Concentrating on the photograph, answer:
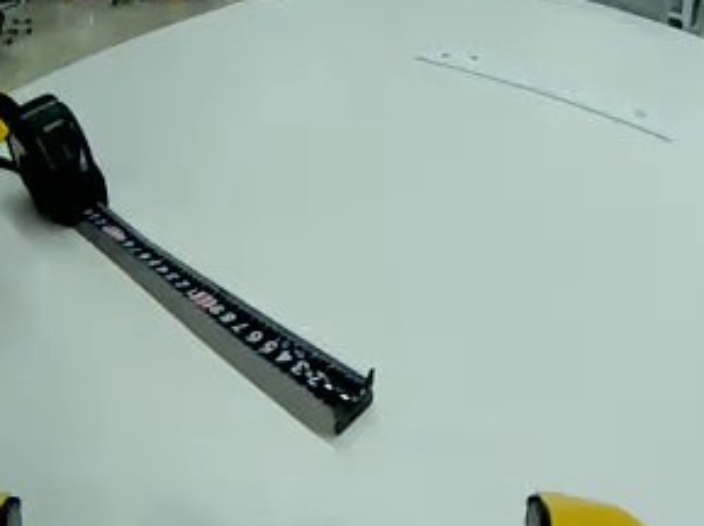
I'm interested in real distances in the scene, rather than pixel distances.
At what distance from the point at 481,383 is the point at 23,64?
12.924 feet

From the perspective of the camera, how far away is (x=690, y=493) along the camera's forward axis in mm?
180

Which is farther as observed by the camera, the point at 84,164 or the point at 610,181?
the point at 610,181

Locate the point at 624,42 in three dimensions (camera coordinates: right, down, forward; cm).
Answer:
(42.7, -32.9, 65.7)

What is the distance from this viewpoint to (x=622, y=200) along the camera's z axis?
0.344m

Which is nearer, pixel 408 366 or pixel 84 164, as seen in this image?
pixel 408 366

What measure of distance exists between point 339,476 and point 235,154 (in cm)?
27.6

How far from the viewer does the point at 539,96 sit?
47.9 centimetres

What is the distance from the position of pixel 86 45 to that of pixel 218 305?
3735 millimetres

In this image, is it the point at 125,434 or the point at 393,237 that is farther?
the point at 393,237

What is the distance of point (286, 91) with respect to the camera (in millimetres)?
487

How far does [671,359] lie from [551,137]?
9.28 inches

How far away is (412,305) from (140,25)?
3873 mm

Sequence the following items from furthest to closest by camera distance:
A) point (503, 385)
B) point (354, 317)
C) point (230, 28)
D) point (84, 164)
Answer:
point (230, 28) > point (84, 164) > point (354, 317) > point (503, 385)

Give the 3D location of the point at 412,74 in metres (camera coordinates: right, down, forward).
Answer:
(0.068, -0.197, 0.515)

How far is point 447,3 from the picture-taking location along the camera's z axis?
30.34 inches

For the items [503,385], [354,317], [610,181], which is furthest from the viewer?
[610,181]

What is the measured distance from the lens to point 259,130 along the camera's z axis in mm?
425

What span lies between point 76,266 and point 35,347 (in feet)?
0.223

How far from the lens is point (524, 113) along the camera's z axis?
44.5 cm

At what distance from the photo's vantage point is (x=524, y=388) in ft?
0.751

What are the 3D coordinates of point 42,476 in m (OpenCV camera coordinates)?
(-0.136, 0.098, 0.187)

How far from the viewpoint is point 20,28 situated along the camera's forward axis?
12.308ft
